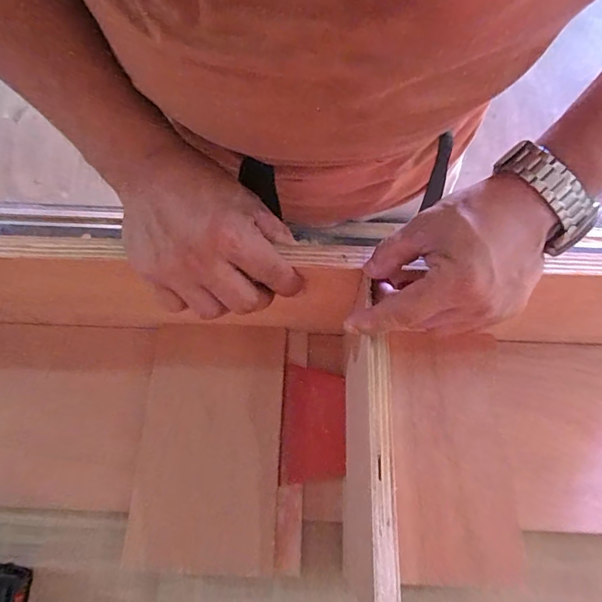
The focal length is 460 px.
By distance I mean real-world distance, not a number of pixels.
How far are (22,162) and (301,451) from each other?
141.2 cm

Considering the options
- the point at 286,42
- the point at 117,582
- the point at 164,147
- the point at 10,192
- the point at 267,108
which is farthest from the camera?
the point at 10,192

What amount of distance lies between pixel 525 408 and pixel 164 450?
0.34 m

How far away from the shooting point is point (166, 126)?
0.30 m

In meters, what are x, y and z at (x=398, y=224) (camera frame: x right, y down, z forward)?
(0.119, -0.095, 0.565)

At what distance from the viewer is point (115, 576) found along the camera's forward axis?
15.95 inches

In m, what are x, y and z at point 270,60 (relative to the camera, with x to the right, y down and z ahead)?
(-0.014, -0.112, 0.214)

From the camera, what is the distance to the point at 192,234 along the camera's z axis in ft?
0.97

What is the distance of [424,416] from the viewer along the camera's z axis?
42.7 centimetres

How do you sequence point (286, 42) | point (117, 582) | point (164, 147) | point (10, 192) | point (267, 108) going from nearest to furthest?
point (286, 42) < point (267, 108) < point (164, 147) < point (117, 582) < point (10, 192)

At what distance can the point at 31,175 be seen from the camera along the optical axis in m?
1.39

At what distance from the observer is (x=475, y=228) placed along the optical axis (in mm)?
279

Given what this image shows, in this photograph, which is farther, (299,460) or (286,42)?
(299,460)

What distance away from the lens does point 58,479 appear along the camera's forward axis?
423 millimetres

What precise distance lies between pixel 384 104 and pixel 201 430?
32.2 cm

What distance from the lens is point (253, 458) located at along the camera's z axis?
1.370ft

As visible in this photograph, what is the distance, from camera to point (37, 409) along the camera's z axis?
447 millimetres

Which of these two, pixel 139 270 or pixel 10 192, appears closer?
pixel 139 270

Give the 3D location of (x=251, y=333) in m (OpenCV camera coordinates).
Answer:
(-0.049, 0.032, 0.455)

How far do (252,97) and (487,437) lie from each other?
35.5 centimetres

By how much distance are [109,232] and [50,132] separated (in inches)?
45.45

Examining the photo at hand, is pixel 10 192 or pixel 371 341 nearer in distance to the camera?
pixel 371 341

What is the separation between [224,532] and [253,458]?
6.4 centimetres
